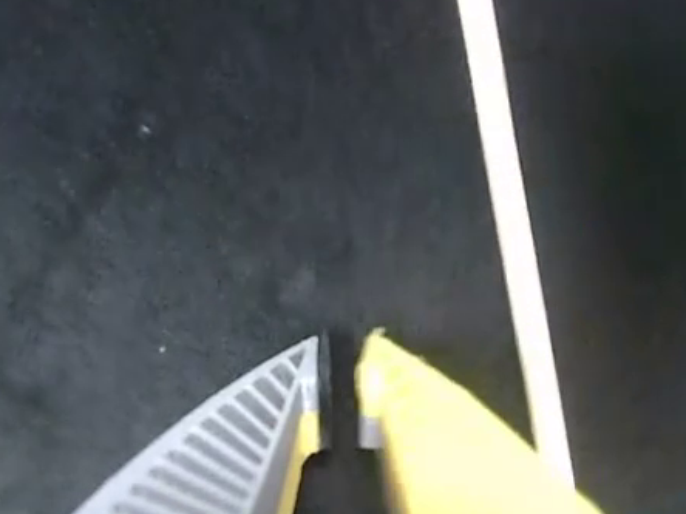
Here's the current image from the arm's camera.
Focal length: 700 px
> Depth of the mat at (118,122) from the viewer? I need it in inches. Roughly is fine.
I'd estimate 7 in.
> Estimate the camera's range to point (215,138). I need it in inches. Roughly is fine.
Close to 7 in.
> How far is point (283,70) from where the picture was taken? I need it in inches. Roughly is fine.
I'd say 7 in.
